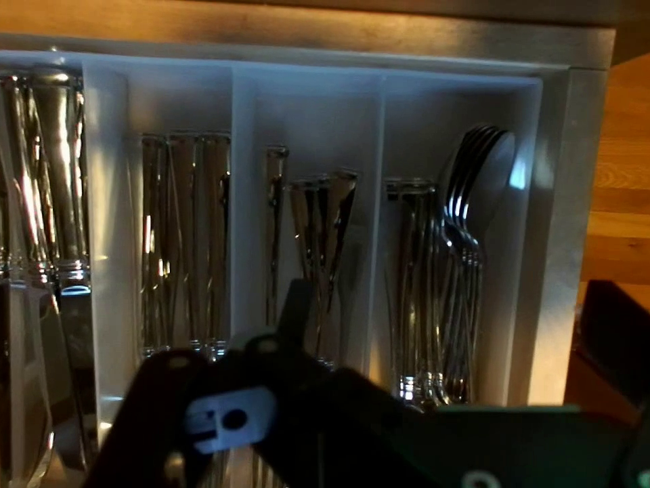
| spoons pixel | (x=481, y=176) |
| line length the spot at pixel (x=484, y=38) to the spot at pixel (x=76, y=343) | 0.271 m |
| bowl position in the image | not visible |
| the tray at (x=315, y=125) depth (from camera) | 0.273 m |
